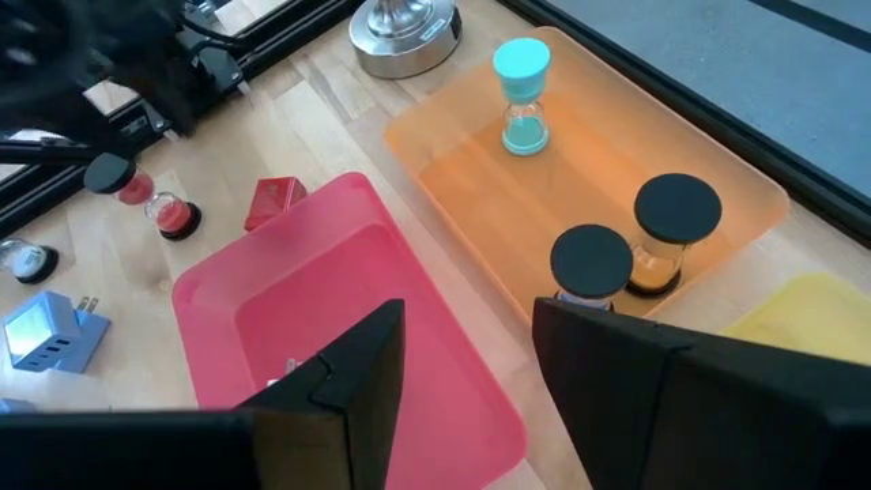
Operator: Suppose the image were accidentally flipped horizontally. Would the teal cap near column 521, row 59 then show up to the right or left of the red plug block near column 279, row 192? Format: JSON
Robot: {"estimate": "left"}
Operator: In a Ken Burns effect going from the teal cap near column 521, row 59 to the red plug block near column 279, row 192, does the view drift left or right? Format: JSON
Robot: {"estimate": "left"}
